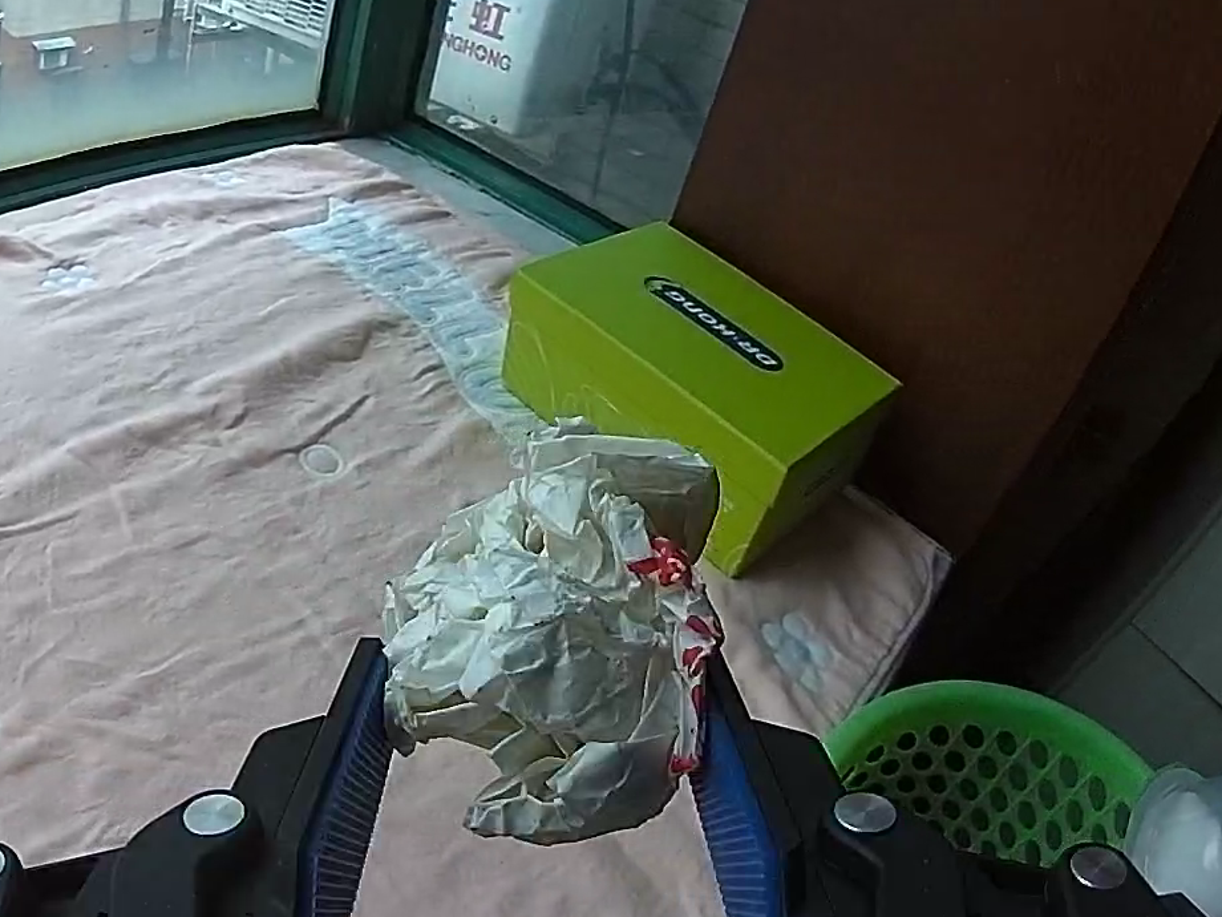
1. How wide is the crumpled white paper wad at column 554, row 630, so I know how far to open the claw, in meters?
Around 0.05 meters.
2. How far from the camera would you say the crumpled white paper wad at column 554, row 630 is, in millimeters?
Around 98 millimeters.
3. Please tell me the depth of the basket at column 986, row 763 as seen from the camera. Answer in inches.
Around 15 inches.
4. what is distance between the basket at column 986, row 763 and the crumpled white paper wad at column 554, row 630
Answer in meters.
Around 0.40 meters.
